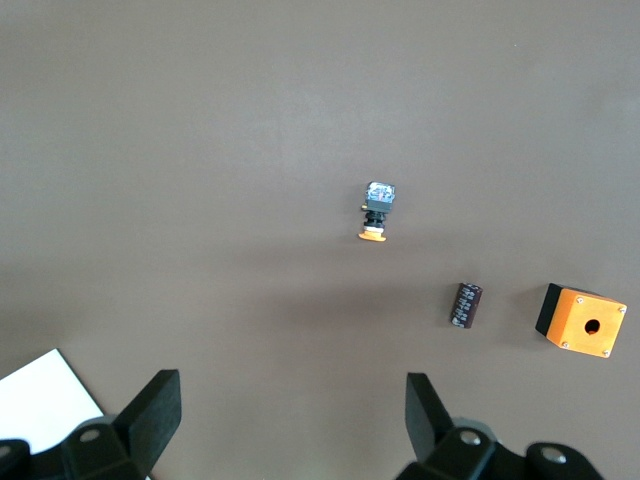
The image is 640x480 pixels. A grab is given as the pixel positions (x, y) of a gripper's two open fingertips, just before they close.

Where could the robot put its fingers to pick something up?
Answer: [[354, 206], [393, 214]]

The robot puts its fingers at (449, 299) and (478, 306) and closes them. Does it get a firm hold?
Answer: Yes

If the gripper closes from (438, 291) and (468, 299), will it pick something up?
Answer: No

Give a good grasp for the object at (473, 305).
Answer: [[458, 330], [477, 276]]

